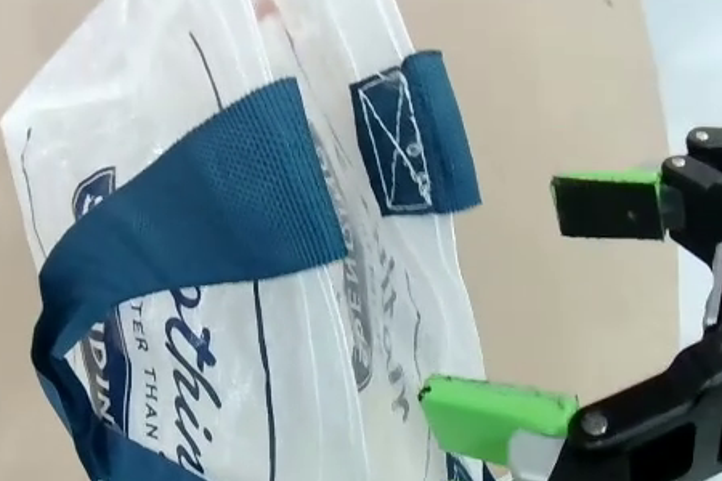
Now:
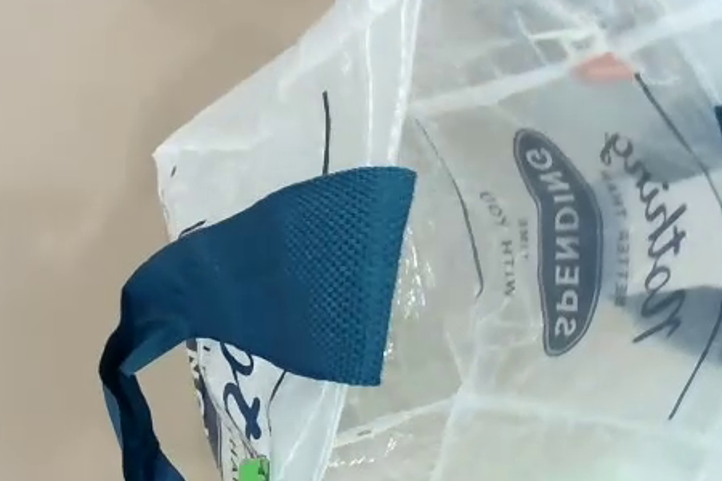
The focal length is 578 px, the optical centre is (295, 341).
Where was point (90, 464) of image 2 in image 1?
out of view
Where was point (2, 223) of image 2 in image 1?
out of view
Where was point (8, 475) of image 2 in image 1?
out of view
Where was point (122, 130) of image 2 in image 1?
out of view
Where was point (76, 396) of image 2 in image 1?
out of view
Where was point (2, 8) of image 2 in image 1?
out of view
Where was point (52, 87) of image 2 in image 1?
out of view
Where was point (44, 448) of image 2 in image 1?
out of view
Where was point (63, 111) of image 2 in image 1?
out of view
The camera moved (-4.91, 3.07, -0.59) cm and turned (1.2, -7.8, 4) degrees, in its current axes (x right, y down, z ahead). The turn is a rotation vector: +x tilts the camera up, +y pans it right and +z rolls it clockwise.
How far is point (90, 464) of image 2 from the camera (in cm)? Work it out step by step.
Match in image 1: out of view, so can't triangulate
Estimated depth ≈ 39.6 cm
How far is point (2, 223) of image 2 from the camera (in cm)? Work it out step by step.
Match in image 1: out of view, so can't triangulate
Estimated depth ≈ 35.6 cm
